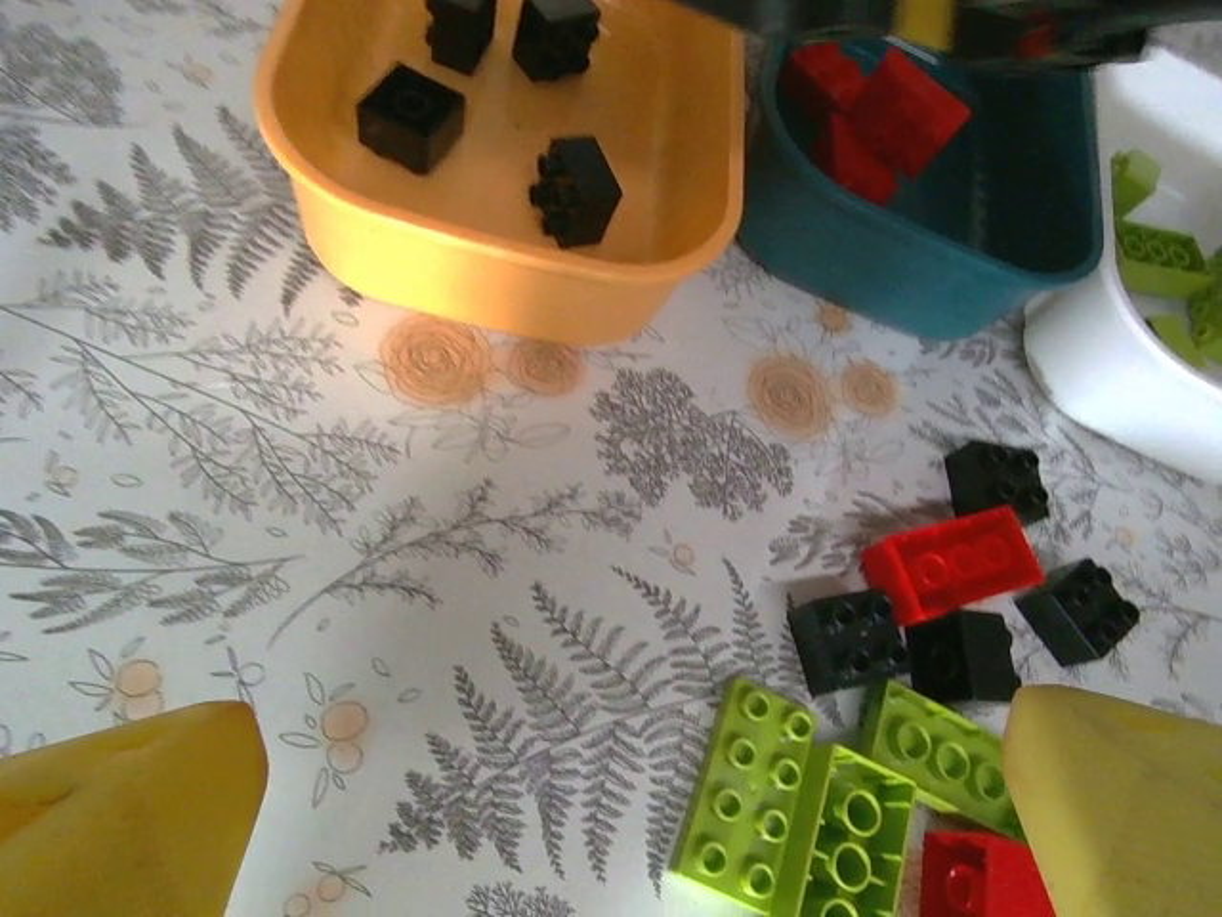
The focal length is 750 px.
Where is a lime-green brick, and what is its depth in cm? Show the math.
Pixel: (1135, 170)
Opposite edges: (1136, 149), (1136, 207)
Apparent size = 207 − 149 = 58 px
True size ≈ 3.4 cm
Distance = focal length × true size / apparent size = 750 × 3.4 / 58 = 44.0 cm
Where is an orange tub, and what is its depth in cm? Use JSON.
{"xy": [447, 243], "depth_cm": 22.3}
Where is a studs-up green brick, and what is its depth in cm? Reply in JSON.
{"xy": [913, 736], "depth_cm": 26.0}
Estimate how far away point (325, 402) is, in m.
0.258
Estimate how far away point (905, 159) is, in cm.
34.2
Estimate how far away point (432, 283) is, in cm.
24.9
